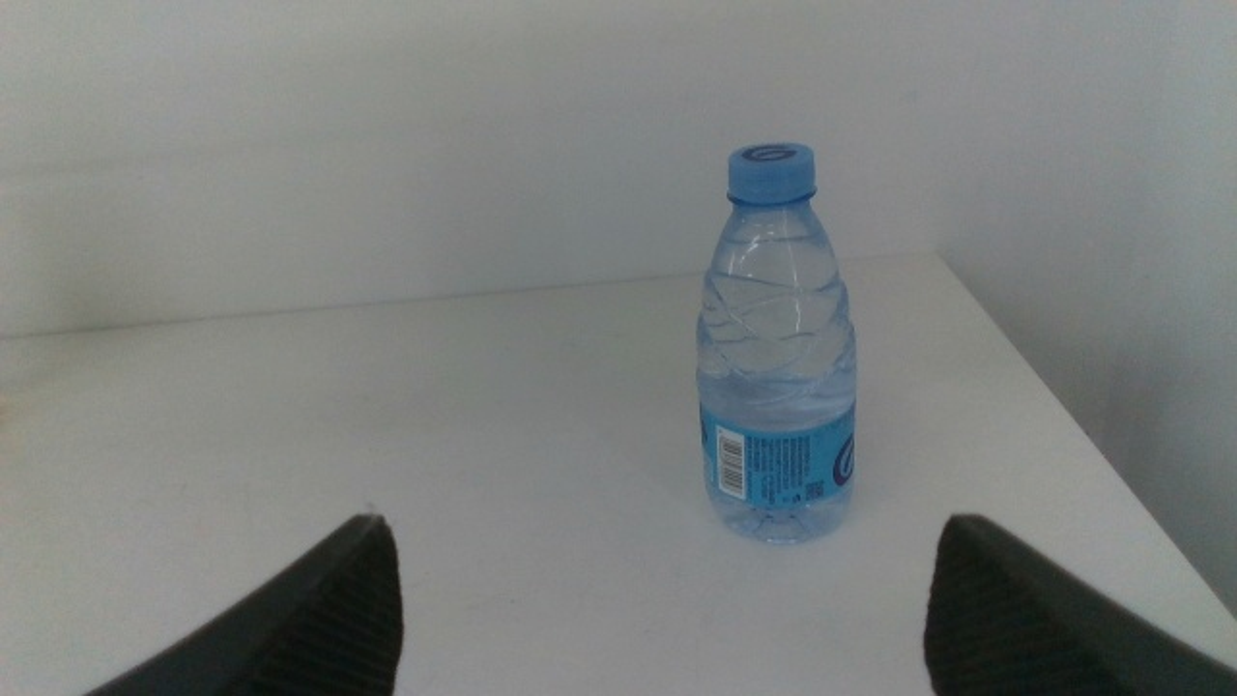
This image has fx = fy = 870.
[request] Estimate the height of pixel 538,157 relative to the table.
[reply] Roughly 0.097 metres
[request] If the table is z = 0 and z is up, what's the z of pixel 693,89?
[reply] Roughly 0.135 metres
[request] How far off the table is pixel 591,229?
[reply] Roughly 0.041 metres
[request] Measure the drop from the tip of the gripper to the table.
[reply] Roughly 0.174 metres
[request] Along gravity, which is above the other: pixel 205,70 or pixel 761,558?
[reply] Pixel 205,70
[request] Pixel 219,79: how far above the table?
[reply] Roughly 0.165 metres
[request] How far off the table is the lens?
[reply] Roughly 0.257 metres
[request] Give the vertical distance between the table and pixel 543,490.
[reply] Roughly 0.000 metres
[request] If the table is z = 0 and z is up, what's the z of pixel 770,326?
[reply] Roughly 0.105 metres
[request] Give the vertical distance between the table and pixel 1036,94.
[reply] Roughly 0.115 metres
